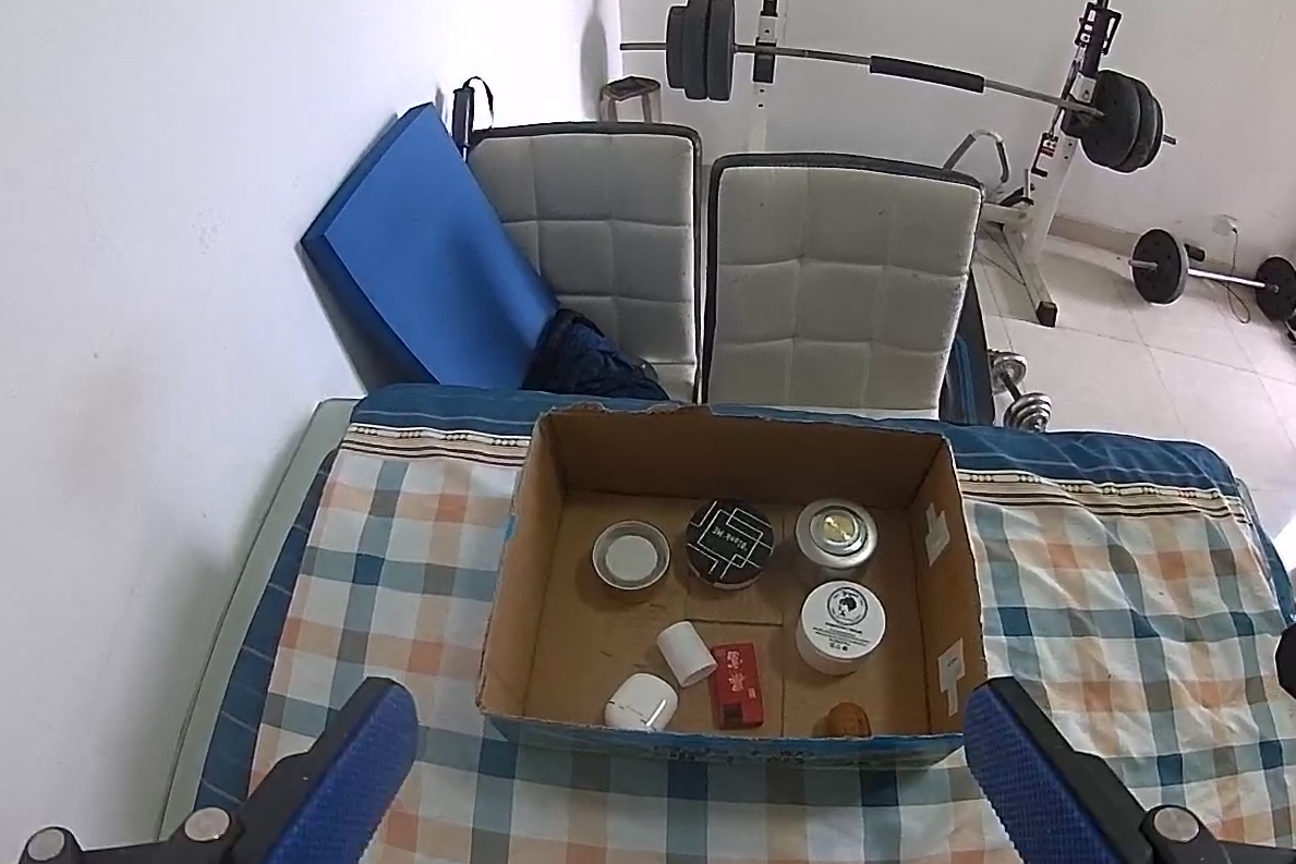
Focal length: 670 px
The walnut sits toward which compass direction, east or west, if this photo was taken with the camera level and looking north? east
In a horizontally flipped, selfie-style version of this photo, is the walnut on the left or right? left
